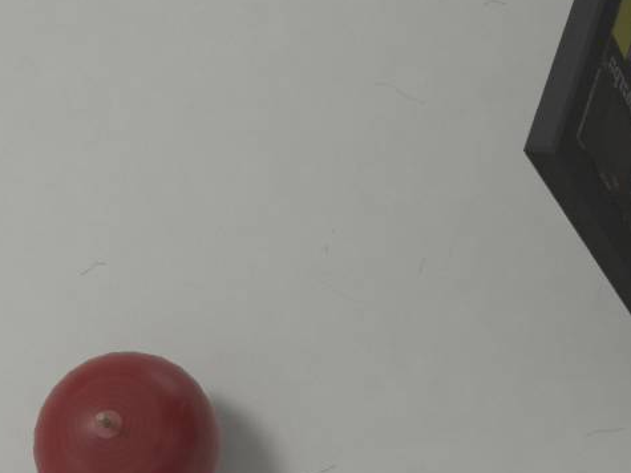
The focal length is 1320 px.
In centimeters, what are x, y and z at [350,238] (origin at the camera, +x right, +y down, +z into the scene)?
(1.3, 0.1, 49.7)

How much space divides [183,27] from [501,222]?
152mm

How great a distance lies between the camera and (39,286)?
501mm

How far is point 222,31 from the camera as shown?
53.5 cm

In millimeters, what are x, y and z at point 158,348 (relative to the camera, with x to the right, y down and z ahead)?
(-58, 41, 488)

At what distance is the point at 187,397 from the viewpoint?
0.43 m

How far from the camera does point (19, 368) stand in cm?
49.0

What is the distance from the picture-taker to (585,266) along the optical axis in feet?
1.59

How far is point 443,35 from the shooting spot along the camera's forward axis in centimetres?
52.5

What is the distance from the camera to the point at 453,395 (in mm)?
472

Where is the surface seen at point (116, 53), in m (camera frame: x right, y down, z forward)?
(-0.080, -0.074, 0.535)

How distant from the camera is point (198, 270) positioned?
0.50 metres

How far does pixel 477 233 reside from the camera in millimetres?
494
